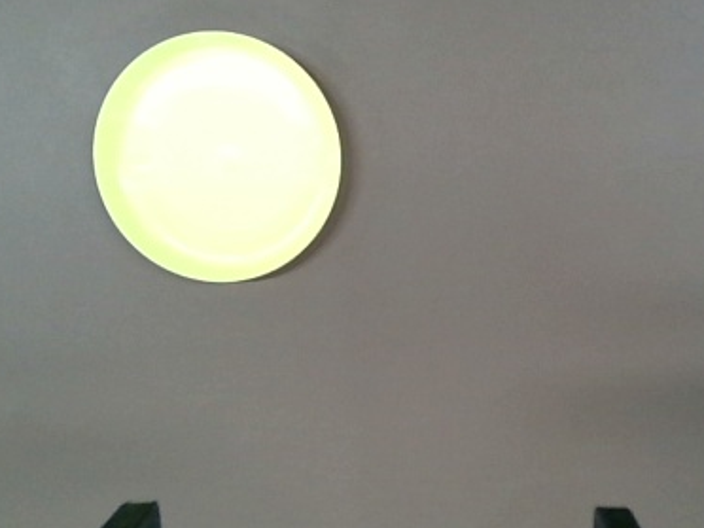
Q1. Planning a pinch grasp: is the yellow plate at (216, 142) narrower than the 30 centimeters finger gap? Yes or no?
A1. yes

